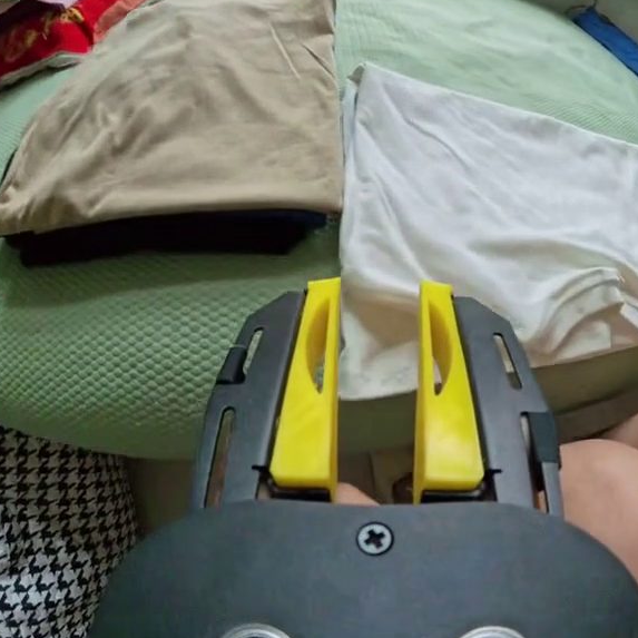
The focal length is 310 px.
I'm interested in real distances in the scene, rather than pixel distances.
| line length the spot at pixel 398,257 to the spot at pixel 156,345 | 6.7 inches |
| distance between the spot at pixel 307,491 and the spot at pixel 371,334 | 5.5 inches |
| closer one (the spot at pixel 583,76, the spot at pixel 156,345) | The spot at pixel 156,345 |
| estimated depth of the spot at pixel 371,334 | 7.8 inches |
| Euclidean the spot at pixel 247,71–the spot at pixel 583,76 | 27.2 inches |
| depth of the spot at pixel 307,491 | 2.6 inches |
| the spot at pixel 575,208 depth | 9.0 inches |
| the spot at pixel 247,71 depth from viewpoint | 8.1 inches |
